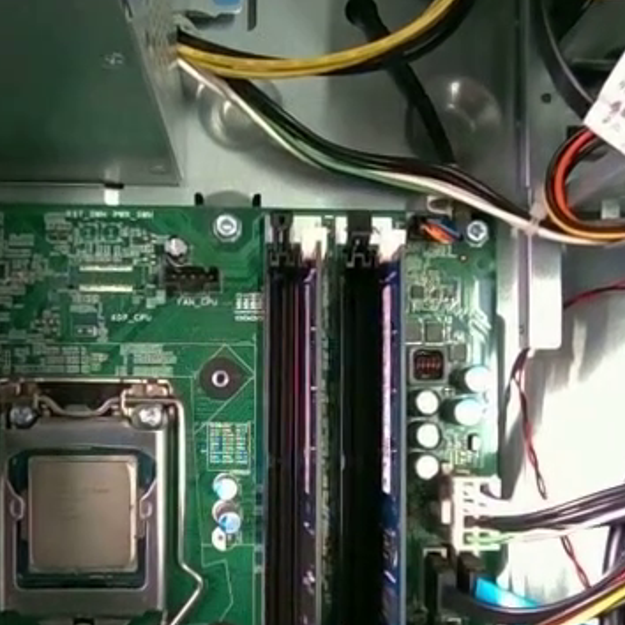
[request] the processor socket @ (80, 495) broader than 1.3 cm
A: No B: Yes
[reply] B: Yes
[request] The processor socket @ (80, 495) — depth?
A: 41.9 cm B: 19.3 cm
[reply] B: 19.3 cm
